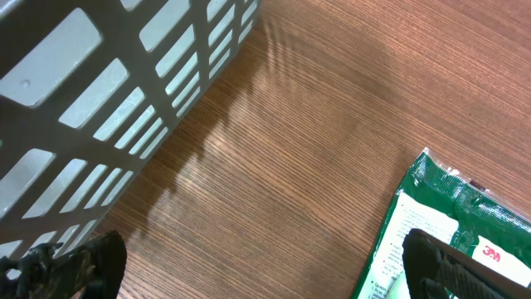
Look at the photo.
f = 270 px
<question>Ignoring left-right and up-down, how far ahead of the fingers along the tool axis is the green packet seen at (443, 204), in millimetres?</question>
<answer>117</answer>
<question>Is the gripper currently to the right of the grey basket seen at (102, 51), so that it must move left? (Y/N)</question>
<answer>Y</answer>
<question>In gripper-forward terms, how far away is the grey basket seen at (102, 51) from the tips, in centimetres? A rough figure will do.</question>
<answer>2</answer>
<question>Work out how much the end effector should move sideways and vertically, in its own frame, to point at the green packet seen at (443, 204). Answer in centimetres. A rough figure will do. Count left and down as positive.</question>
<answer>[-15, 7]</answer>
